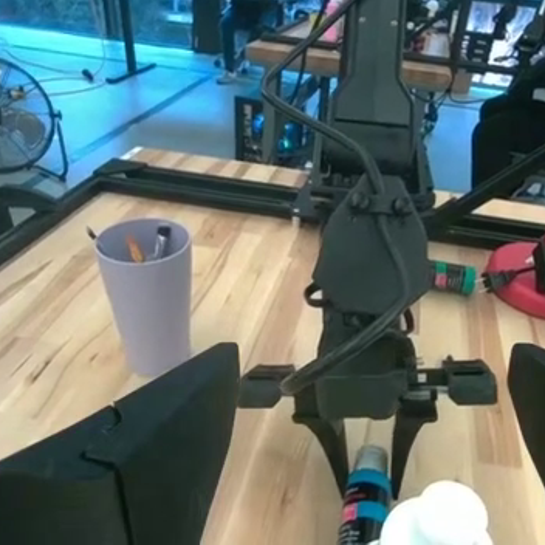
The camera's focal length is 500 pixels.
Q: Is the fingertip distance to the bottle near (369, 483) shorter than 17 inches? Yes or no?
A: yes
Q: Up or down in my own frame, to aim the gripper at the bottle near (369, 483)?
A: down
